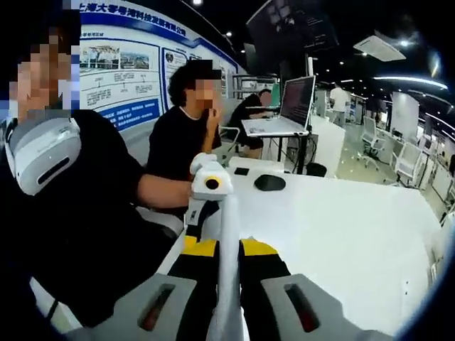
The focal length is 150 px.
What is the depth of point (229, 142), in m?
2.013
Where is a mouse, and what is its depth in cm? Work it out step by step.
Position in the image: (270, 182)
Endpoints: (254, 182), (285, 182)
Apparent size = 285 - 254 = 31 px
Real size ~ 10.2 cm
Distance = focal length * real size / apparent size = 150 * 10.2 / 31 = 49.4 cm
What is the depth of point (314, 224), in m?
0.315
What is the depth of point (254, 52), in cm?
104.7
